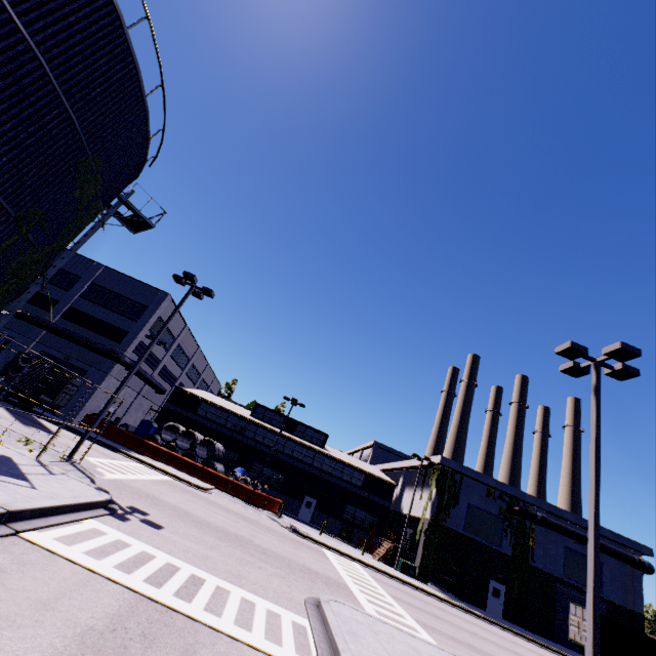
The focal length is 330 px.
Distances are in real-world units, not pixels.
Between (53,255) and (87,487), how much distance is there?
8495 millimetres

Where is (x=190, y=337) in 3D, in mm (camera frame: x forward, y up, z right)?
(46188, -1371, -19413)

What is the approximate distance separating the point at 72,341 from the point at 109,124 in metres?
27.9

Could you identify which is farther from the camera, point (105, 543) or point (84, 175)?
point (84, 175)

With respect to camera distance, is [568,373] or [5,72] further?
[568,373]

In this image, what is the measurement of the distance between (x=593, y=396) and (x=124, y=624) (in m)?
13.1

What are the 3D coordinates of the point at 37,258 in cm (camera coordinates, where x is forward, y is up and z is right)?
(1139, 240, -1009)

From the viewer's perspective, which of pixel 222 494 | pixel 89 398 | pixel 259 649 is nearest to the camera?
pixel 259 649

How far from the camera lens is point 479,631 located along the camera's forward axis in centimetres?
1881

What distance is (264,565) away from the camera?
1234 centimetres

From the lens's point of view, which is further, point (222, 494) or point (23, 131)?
point (222, 494)

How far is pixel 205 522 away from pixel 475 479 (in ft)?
89.2

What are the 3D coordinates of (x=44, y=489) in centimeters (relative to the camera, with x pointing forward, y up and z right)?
(875, -431, -756)

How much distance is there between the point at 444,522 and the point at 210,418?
28089 mm

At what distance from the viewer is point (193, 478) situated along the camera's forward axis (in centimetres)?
2880

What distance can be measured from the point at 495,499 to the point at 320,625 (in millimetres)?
30602

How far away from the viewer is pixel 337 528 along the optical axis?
37375 mm

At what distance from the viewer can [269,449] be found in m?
39.8

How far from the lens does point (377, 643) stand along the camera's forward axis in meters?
8.56

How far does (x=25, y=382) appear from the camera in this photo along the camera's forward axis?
22609 millimetres

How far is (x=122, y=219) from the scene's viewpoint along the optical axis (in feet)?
58.0

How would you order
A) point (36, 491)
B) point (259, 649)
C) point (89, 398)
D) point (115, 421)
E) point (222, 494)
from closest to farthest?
1. point (259, 649)
2. point (36, 491)
3. point (222, 494)
4. point (89, 398)
5. point (115, 421)

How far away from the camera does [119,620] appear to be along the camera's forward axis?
205 inches
